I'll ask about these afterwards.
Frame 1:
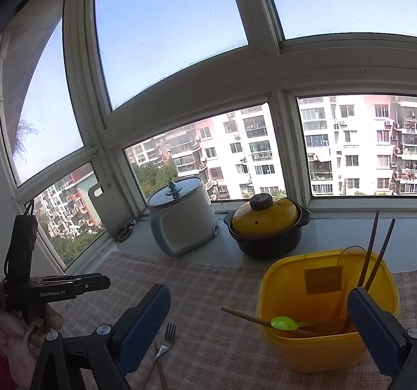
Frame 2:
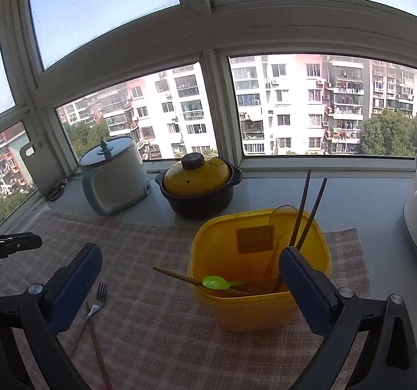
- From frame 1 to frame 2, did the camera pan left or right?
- Right
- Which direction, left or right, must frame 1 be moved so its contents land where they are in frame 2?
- Left
